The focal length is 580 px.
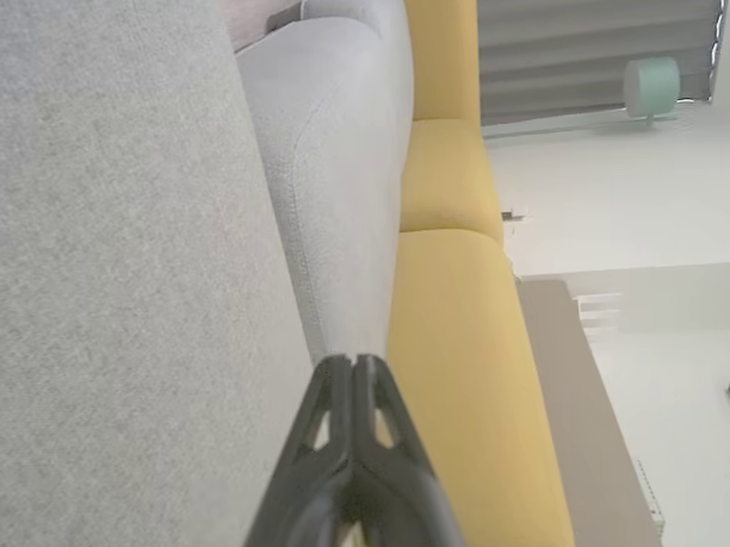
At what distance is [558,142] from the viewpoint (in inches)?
133.72

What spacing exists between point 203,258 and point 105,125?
0.084 metres

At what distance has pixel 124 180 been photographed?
22.2 cm

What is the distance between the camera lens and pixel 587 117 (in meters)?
3.737

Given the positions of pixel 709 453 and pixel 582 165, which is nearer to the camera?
pixel 709 453

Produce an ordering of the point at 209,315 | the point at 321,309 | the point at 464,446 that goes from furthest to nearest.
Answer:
the point at 464,446 → the point at 321,309 → the point at 209,315

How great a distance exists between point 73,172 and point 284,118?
55.2 centimetres

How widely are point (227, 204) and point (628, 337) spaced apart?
6.823ft

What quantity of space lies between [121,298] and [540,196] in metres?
2.718

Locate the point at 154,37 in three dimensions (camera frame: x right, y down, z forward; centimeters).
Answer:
(-9.2, -10.3, 26.0)

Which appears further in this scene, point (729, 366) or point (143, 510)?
point (729, 366)

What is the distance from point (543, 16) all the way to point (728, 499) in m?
3.001

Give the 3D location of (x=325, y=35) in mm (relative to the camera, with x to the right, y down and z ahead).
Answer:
(-86, -507, 1282)

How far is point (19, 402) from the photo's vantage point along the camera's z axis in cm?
15.9

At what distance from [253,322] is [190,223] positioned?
0.290 feet

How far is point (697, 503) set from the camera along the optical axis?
145.5 cm

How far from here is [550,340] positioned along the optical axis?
1780 millimetres

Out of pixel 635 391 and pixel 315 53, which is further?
pixel 635 391

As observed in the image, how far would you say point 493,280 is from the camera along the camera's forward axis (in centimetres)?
154.8

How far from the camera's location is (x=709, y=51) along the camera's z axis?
140.46 inches

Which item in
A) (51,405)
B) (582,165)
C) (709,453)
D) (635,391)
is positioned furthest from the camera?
(582,165)

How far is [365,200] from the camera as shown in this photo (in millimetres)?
959

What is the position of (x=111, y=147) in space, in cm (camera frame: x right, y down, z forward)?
(-9.3, -4.6, 21.5)
